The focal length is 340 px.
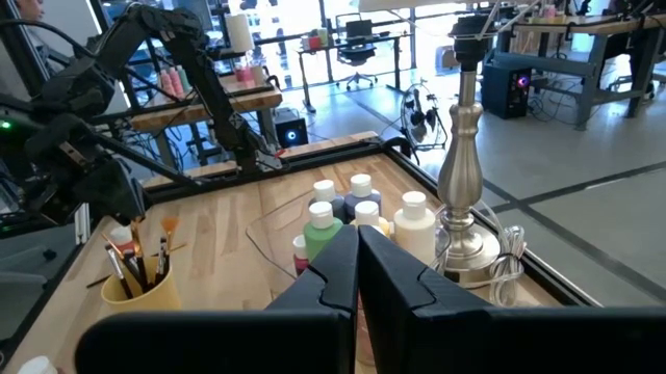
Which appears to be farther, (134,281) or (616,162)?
(616,162)

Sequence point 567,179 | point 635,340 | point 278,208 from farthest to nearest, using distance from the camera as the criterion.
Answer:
point 567,179
point 278,208
point 635,340

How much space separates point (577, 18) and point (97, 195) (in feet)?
11.572

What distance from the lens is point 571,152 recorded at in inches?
101.47

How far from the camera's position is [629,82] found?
9.784ft

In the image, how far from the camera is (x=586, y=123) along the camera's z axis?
2980mm

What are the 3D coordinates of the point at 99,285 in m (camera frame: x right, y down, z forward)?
(-0.400, 0.172, 0.579)

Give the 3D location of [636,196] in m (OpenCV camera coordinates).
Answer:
(1.794, 0.066, 1.977)

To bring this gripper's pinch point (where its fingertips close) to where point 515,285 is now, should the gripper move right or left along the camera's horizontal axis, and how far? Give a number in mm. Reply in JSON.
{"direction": "right", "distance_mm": 238}

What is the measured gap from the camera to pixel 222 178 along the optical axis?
86.2 cm

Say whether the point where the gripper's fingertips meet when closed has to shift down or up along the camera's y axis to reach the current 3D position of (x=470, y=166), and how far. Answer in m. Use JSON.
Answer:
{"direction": "up", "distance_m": 0.044}

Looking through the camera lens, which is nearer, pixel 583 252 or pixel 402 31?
pixel 583 252

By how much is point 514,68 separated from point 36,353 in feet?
11.751

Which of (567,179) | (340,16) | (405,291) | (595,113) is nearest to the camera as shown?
(405,291)

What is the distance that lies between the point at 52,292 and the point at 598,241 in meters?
2.146

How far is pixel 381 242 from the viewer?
0.301ft

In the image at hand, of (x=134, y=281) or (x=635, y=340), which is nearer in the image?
(x=635, y=340)

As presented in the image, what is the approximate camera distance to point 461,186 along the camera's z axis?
44.9cm

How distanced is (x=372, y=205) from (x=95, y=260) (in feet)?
1.885

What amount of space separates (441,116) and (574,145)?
3.444 feet

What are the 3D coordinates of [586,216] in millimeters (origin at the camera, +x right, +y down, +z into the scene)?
(1426, 173, 1880)

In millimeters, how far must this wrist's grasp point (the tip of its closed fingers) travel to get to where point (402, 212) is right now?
303

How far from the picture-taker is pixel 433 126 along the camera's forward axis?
8.761 ft

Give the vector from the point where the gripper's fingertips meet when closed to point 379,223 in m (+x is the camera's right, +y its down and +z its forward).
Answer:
(0.045, 0.026, 0.287)

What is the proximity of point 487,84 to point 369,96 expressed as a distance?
1.460 meters

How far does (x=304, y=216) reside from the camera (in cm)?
69.8

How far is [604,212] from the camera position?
6.195ft
